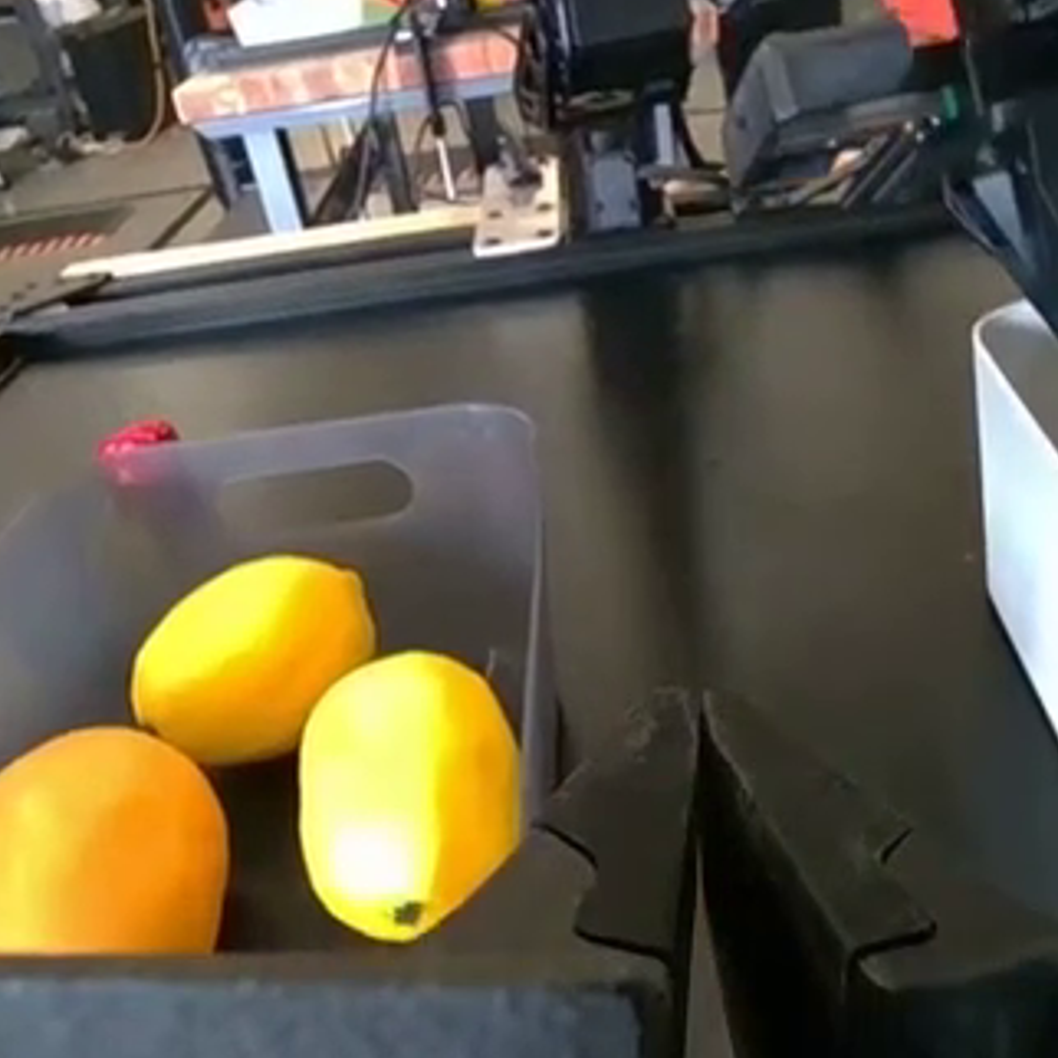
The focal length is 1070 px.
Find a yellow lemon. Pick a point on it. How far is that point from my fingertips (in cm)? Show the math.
Where the fingertips would meet: pixel (704, 748), depth ≈ 11.0 cm
Yellow lemon: pixel (412, 747), depth ≈ 22.9 cm
Ahead = object depth - fingertip depth = 22.9 - 11.0 = 11.9 cm
Right of the fingertips ≈ -5.2 cm
Down from the fingertips ≈ 2.1 cm
Total distance = √(ahead² + right² + down²) = √(11.9² + (-5.2)² + 2.1²) = 13.2 cm
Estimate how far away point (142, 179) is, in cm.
433.6
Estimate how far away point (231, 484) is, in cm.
30.4
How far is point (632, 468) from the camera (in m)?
0.417
